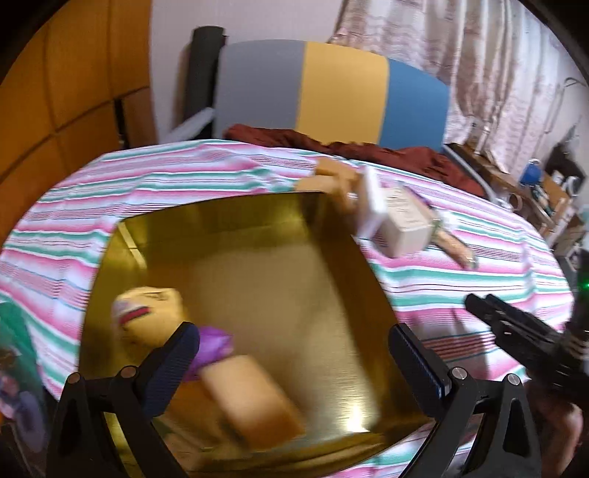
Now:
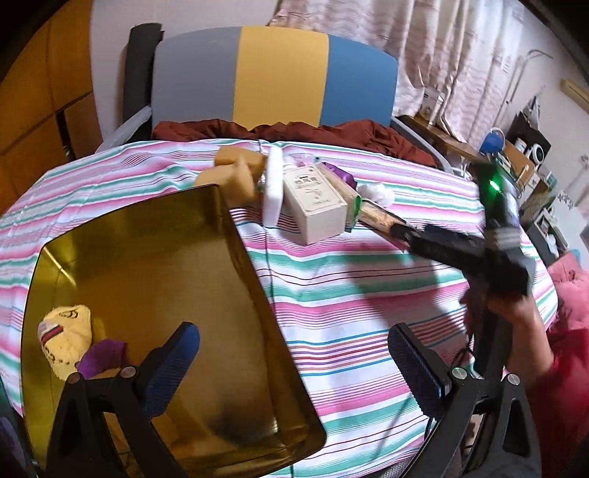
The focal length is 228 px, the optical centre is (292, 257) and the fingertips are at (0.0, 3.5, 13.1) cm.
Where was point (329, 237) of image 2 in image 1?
[411, 253]
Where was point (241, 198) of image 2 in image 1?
[341, 209]
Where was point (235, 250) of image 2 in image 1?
[334, 256]
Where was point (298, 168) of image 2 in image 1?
[383, 188]
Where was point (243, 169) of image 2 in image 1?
[344, 182]
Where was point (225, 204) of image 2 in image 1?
[334, 212]
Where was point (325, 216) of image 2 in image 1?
[415, 234]
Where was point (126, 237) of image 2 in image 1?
[211, 228]
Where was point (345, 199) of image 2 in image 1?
[431, 221]
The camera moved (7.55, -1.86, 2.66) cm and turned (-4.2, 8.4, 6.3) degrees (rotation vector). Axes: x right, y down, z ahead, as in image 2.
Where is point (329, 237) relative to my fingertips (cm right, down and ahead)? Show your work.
In image 1: (411, 253)
Lens distortion: too large to triangulate
Estimated depth ≈ 28.6 cm
Right of the camera = (x − centre x) × depth ÷ focal length = (329 − 292) × 28.6 ÷ 228 = 4.6 cm
Down from the camera = (y − centre y) × depth ÷ focal length = (237 − 257) × 28.6 ÷ 228 = -2.5 cm
Offset = (right, down, depth) − fingertips = (4.6, -2.5, 28.6) − (0.0, 3.5, 13.1) = (4.6, -6.0, 15.5) cm
Between the fingers? no
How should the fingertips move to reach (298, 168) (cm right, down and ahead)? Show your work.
In image 1: (383, 188)
Lens distortion: too large to triangulate
Estimated depth ≈ 29.3 cm
Right of the camera ≈ 0.8 cm
Down from the camera ≈ -12.2 cm
Offset = (right, down, depth) − fingertips = (0.8, -12.2, 29.3) − (0.0, 3.5, 13.1) = (0.8, -15.7, 16.2) cm
Between the fingers? no
